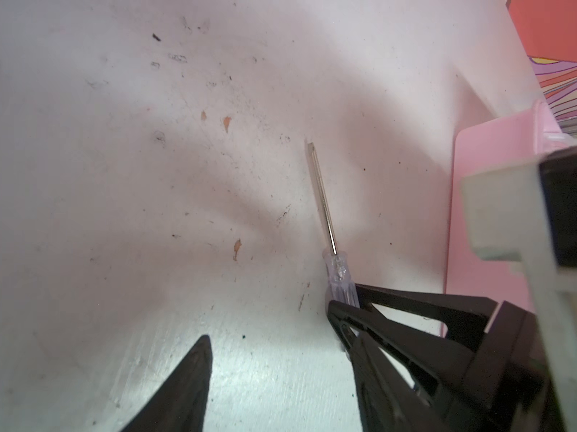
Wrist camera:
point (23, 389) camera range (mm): 85
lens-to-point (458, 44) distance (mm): 301
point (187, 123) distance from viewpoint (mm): 118
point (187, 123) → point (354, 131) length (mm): 124
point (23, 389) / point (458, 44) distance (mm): 453
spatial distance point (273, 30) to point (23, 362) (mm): 189
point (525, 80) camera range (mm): 473
